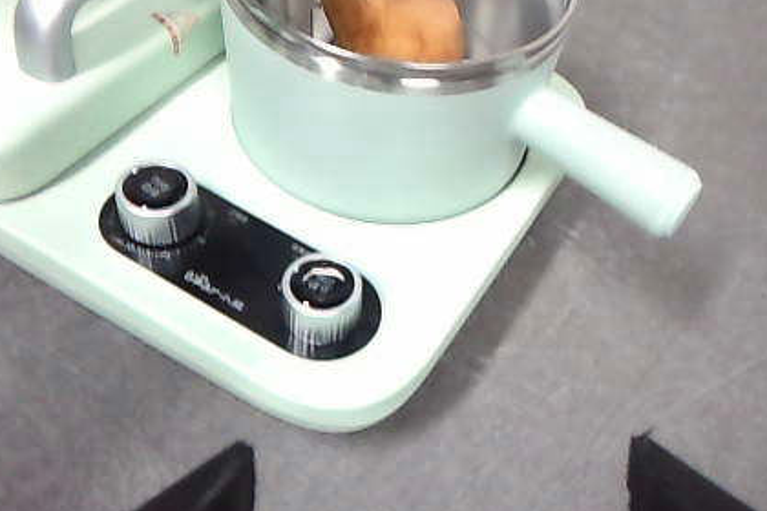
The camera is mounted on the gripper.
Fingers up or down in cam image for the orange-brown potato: Up
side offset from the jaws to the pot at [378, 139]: 26 mm to the left
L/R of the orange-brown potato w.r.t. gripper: Left
